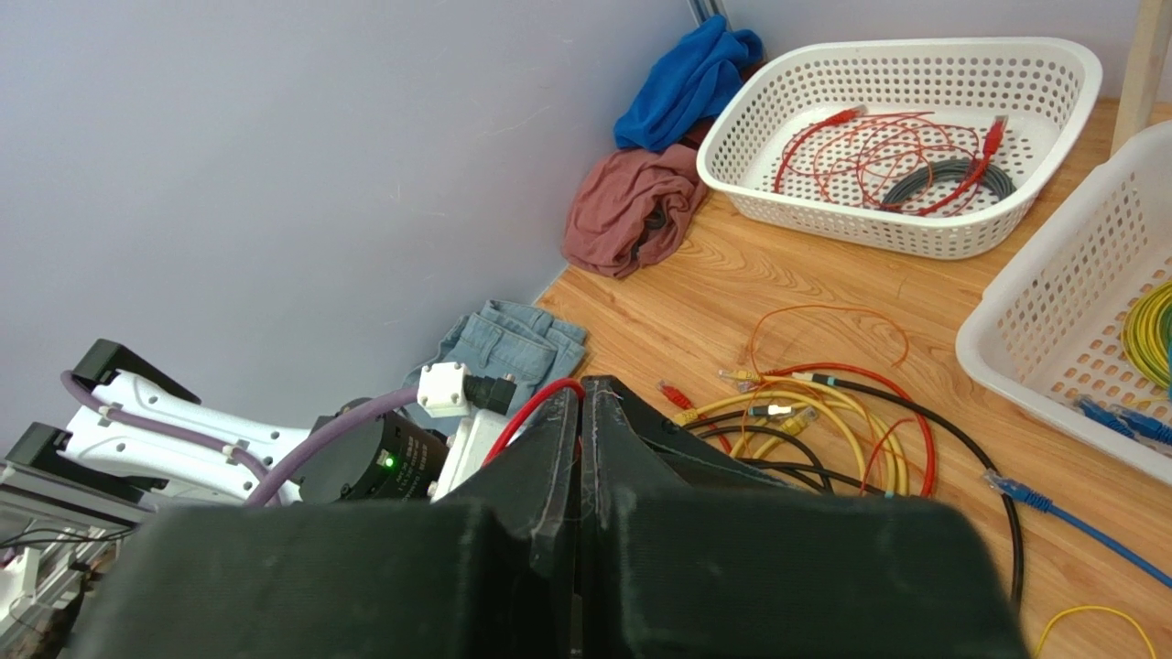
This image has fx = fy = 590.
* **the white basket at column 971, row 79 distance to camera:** 0.621 m
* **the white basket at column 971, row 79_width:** 0.354 m
